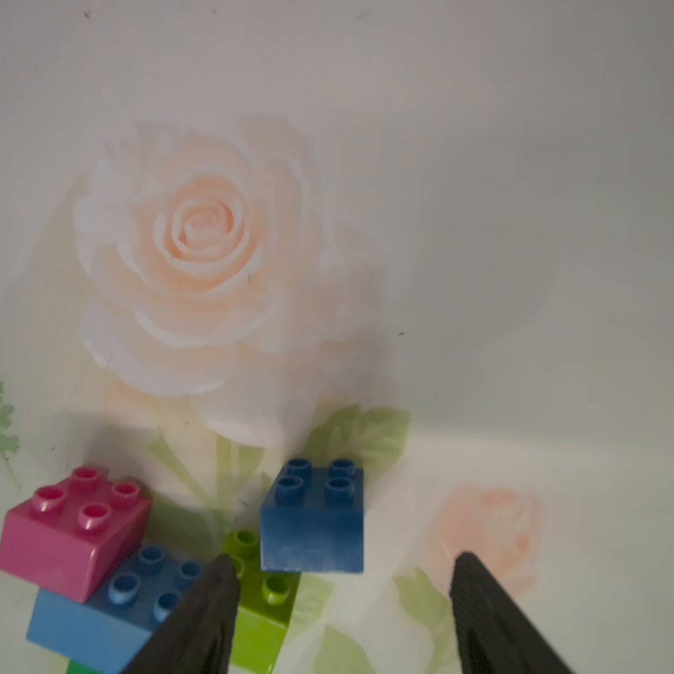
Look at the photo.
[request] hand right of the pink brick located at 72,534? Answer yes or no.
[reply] yes
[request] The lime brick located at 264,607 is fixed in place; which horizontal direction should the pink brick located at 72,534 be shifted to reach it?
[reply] right
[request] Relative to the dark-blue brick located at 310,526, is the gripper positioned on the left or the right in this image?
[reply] right
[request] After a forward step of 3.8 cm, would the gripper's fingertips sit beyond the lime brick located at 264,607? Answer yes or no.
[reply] yes
